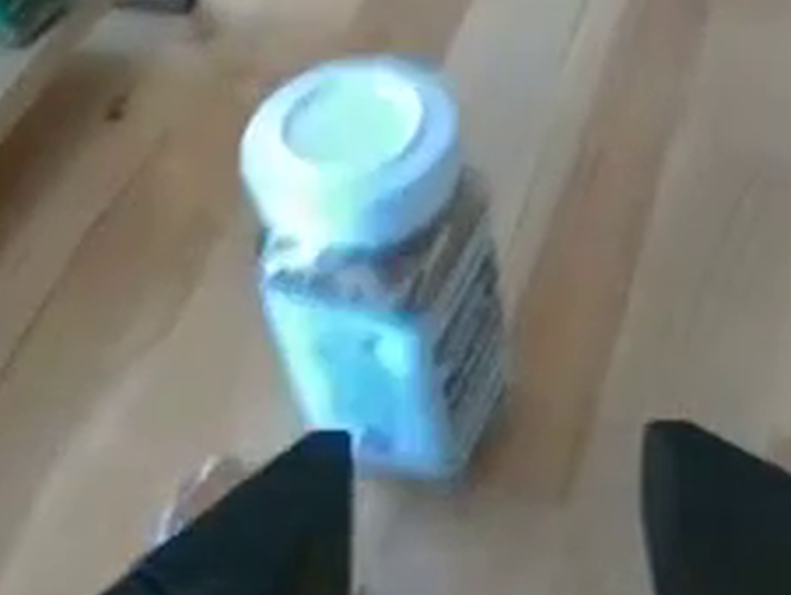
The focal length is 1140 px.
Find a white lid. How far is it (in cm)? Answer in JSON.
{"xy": [362, 152], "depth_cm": 22.5}
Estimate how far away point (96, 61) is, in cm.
44.5
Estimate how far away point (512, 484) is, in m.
0.293
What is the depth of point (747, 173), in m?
0.353
